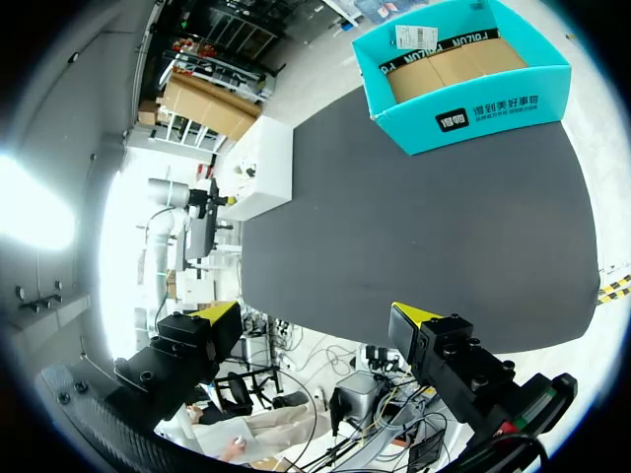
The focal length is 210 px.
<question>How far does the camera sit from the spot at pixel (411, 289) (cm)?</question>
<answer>37.2 centimeters.</answer>
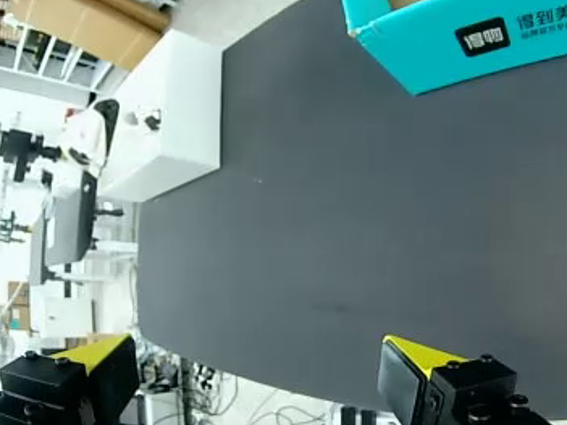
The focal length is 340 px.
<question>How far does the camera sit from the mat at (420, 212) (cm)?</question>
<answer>39.6 centimeters.</answer>
